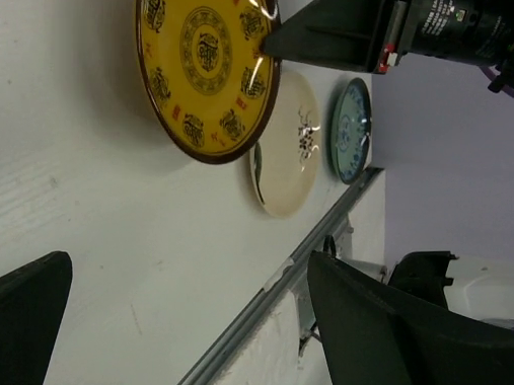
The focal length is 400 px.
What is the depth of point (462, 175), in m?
0.693
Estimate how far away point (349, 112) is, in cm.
57.1
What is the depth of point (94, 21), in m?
0.229
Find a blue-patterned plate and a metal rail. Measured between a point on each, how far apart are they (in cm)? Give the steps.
Blue-patterned plate: at (350, 130), depth ≈ 58.5 cm
Metal rail: at (262, 314), depth ≈ 45.0 cm
Offset in the image plane ≈ 28.4 cm
Depth offset = 58.5 - 45.0 = 13.5 cm
Distance = √(offset in the image plane² + depth offset²) = √(28.4² + 13.5²) = 31.4 cm
